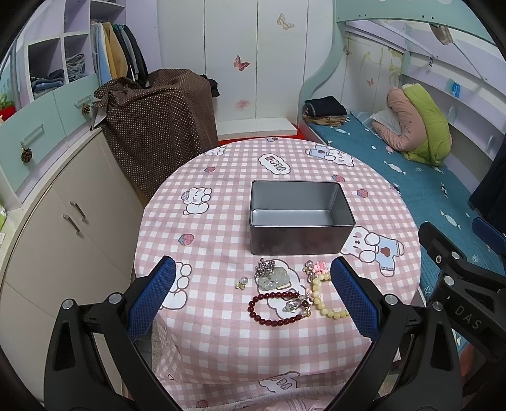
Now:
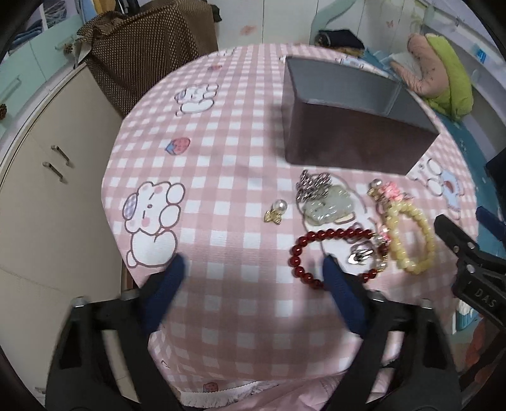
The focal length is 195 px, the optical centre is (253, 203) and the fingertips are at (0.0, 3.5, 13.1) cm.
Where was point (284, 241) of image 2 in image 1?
[246, 298]
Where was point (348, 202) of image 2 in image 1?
[286, 277]
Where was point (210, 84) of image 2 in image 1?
[206, 187]
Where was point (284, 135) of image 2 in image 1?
[251, 235]
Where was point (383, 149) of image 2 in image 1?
[320, 239]
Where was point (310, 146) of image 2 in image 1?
[265, 243]
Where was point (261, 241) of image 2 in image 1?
[233, 298]
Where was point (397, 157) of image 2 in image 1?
[330, 243]
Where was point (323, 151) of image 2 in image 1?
[275, 245]
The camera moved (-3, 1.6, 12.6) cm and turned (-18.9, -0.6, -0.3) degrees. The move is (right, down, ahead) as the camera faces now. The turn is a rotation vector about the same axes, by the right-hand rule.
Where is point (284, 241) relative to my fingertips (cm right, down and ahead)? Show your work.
Same point in image 1: (246, 298)
Lens distortion: small
Corrected for the turn = (246, 298) rotated by (18.9, 0.6, 0.3) degrees = (248, 227)
Disparity in x = 248 - 284 = -36 px
Pixels from centre = 248 - 253 = -5 px
Depth = (focal length * move right - pixels from centre * move ahead) / disparity = (195 * (-3) - (-5) * 12.6) / (-36) = (-585 - (-63)) / (-36) = -522 / (-36) = 14.5 cm
Right of the camera = (x - centre x) * depth / focal length = (284 - 253) * 14.5 / 195 = 2.3 cm
Down from the camera = (y - centre y) * depth / focal length = (241 - 203) * 14.5 / 195 = 2.8 cm
Offset = (right, down, depth) - fingertips = (2.3, 2.8, 14.5) - (0.0, 3.5, 13.1) = (2.3, -0.7, 1.4) cm
If I closed now, would that point be between the fingertips? no
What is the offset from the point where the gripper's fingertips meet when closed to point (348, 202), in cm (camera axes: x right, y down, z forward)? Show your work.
Same point in image 1: (286, 277)
Lens distortion: too large to triangulate
Depth by eye ~ 14.6 cm
Right of the camera ~ 7.9 cm
Down from the camera ~ -0.1 cm
Offset = (right, down, depth) - fingertips = (7.9, -0.1, 14.6) - (0.0, 3.5, 13.1) = (7.9, -3.6, 1.5) cm
If I closed now, would that point be between the fingertips? no
